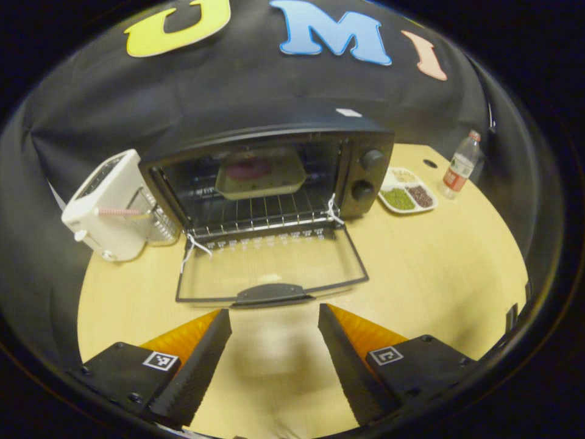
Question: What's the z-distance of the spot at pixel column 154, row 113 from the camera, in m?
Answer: 0.340

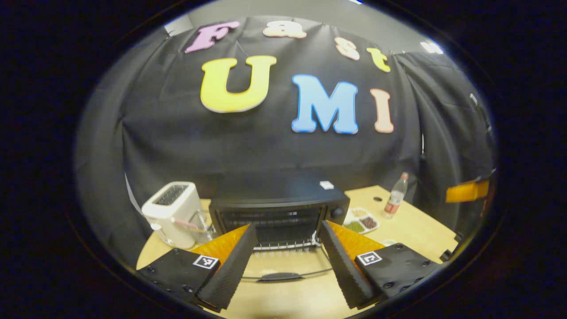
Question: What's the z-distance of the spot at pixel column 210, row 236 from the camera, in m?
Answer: 0.312

